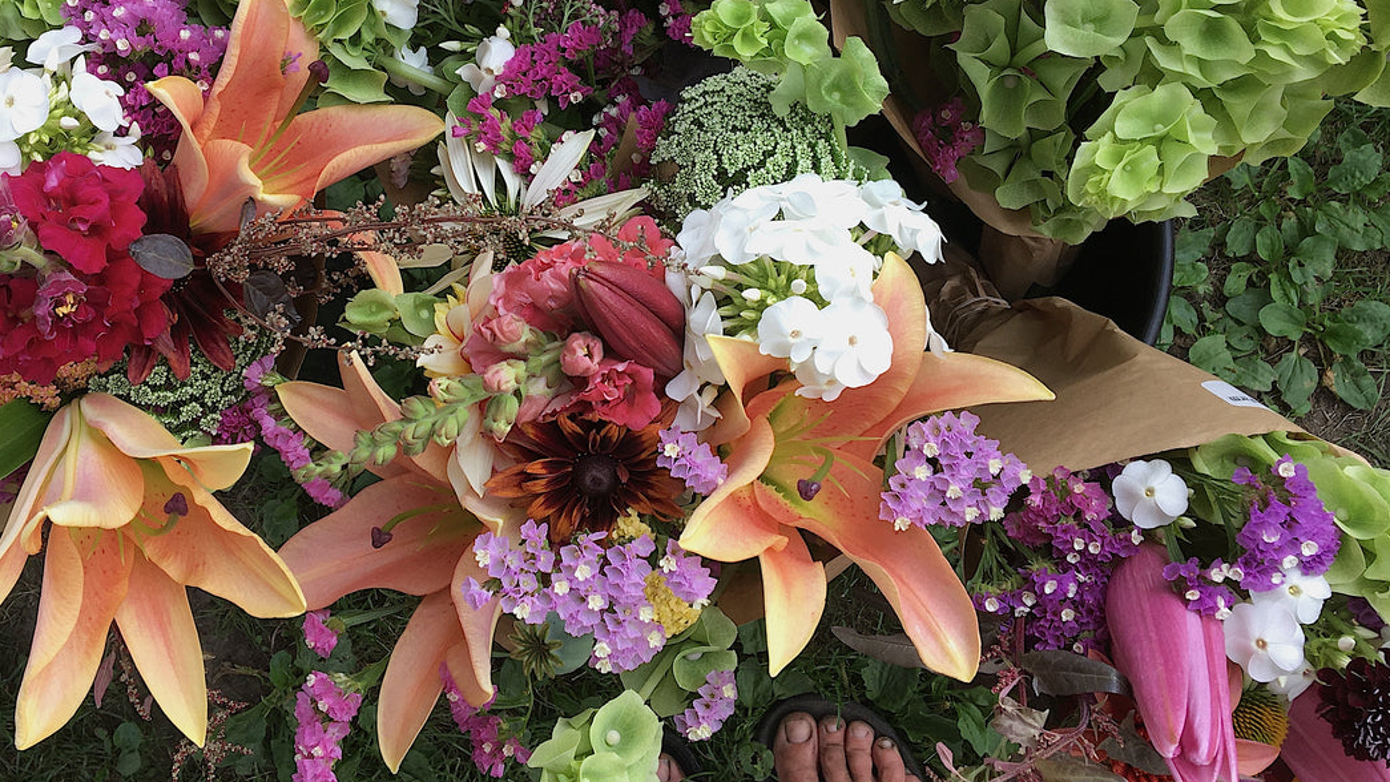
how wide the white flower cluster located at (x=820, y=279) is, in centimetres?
10.2

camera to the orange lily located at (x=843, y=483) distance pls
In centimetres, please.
63.7

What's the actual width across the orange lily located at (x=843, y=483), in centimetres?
17.2

